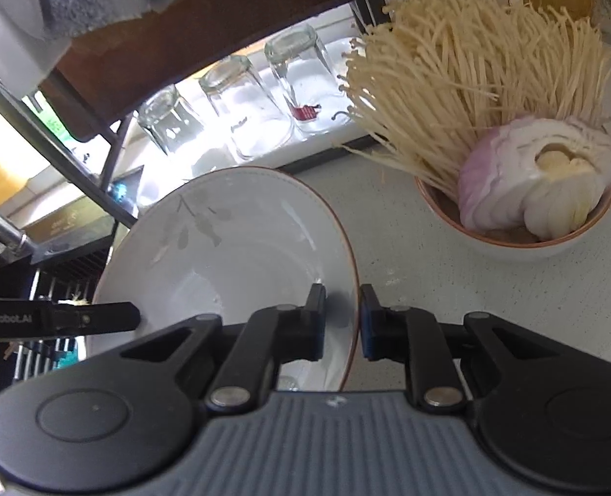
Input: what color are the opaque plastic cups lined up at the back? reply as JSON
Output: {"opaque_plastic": false, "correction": "the cups at the back are clear and see-through"}
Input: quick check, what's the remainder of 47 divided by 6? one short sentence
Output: The remainder is 5.
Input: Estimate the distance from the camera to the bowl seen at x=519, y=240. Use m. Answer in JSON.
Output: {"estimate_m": 0.150}
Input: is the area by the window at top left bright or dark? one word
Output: Bright
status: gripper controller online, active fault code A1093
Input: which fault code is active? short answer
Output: Fault code A1093
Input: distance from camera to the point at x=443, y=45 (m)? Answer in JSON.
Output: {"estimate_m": 0.152}
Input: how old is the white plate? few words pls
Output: Can't tell from the photo
